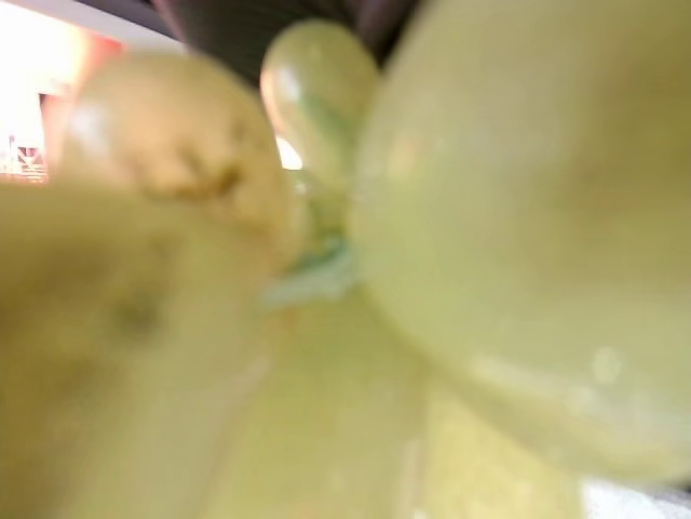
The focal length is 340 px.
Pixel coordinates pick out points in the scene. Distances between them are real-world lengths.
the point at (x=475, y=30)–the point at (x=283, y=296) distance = 61 mm.
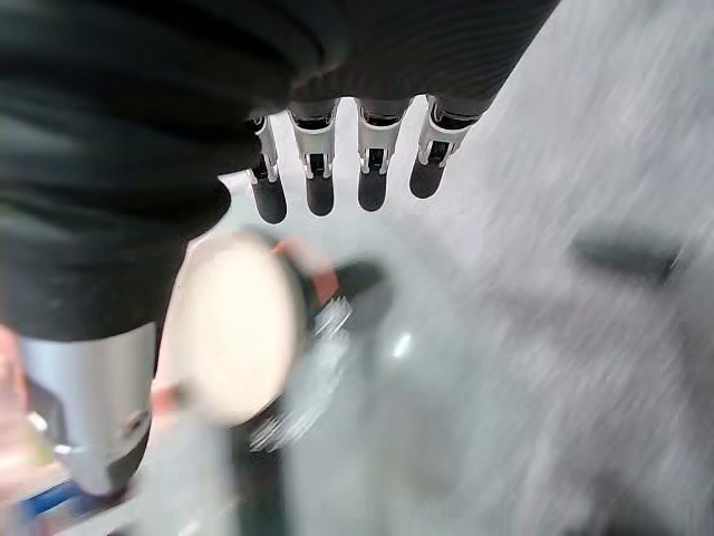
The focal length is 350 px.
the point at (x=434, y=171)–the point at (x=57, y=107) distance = 150 mm.
